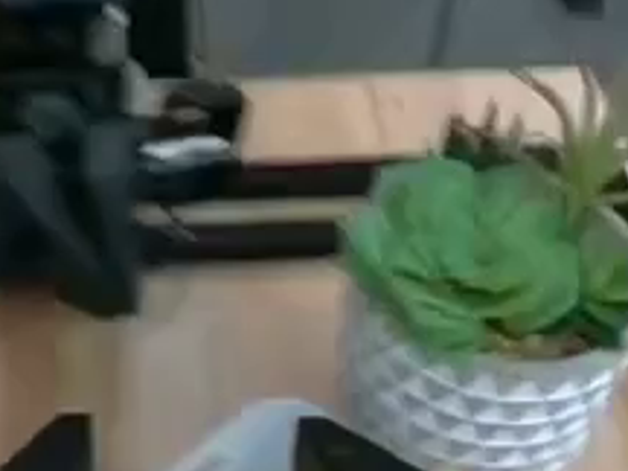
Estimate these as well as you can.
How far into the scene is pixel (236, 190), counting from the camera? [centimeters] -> around 66.1 centimeters
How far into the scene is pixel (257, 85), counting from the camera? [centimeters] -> around 76.8 centimeters
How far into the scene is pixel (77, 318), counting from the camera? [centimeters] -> around 57.7 centimeters
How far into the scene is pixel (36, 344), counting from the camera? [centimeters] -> around 55.8 centimeters
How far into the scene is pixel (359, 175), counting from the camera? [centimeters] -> around 68.3 centimeters
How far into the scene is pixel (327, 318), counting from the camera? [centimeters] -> around 59.9 centimeters
